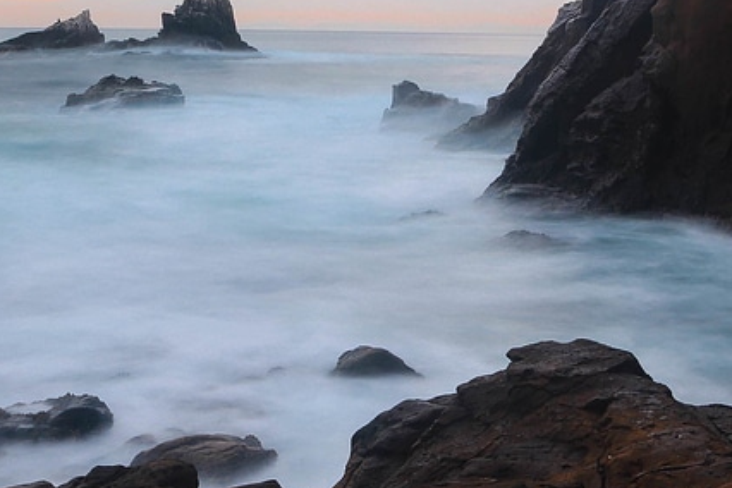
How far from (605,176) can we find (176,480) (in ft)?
36.5

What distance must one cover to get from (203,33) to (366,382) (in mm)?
66434

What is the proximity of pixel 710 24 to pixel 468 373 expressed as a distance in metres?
7.06

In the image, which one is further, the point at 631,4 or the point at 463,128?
the point at 463,128

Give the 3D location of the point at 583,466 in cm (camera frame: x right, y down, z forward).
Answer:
(106, 108, 502)

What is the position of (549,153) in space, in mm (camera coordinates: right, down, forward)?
(2934, -1450, 16187)

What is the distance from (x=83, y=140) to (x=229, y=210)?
11127mm

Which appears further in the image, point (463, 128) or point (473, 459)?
point (463, 128)

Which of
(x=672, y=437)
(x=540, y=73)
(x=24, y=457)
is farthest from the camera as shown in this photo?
(x=540, y=73)

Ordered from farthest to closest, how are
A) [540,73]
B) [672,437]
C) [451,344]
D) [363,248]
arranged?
1. [540,73]
2. [363,248]
3. [451,344]
4. [672,437]

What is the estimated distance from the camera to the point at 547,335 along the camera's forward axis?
34.3 feet

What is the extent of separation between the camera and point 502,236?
560 inches

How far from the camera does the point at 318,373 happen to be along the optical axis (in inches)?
377

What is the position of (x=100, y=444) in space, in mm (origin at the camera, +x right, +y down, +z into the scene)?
(-2062, 1547, 8175)

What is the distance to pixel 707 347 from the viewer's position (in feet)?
32.3

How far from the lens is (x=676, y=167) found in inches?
559

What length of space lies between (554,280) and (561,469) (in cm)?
730

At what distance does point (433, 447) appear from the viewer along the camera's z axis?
572 cm

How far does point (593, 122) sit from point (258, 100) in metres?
26.3

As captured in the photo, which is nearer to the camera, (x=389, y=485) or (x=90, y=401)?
(x=389, y=485)

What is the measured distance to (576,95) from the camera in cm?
1584

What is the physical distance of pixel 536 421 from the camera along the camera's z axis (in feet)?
18.4

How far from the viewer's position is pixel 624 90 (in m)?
14.8
